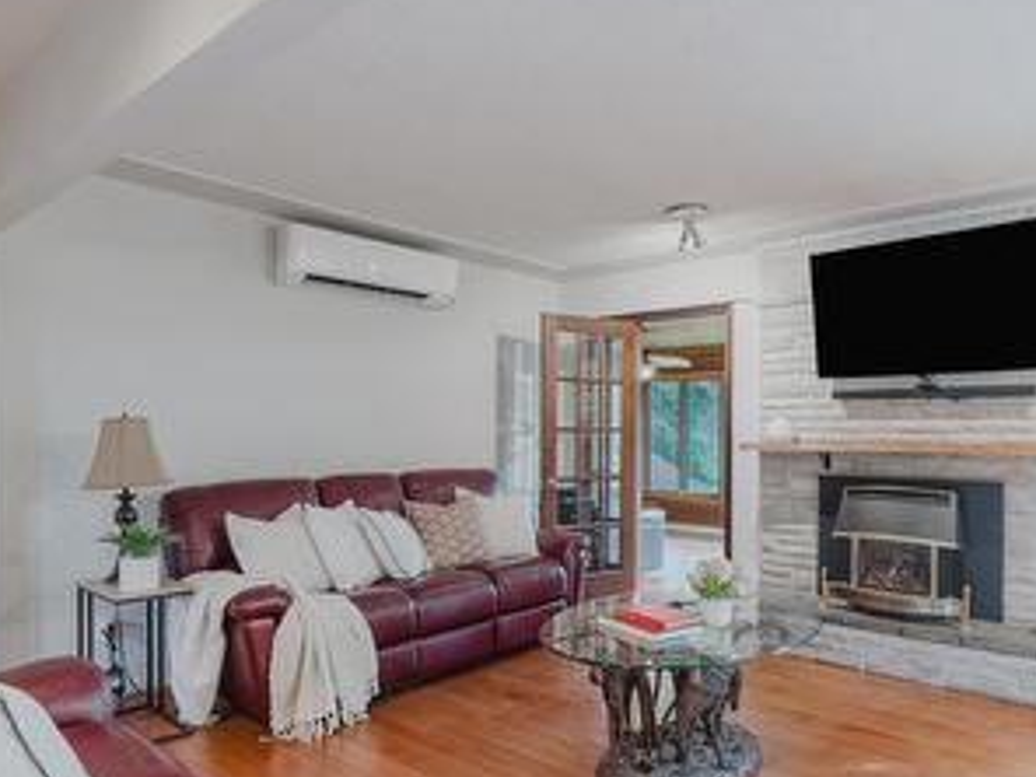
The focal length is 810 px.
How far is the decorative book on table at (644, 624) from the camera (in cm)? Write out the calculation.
Opposite edges: (599, 620), (703, 630)
Actual span ~ 37.0 cm
Apparent span = sqrt((703 - 599)**2 + (630 - 620)**2) = 104 px
Distance from the camera = focal length * actual span / apparent span = 810 * 37.0 / 104 = 288.2 cm
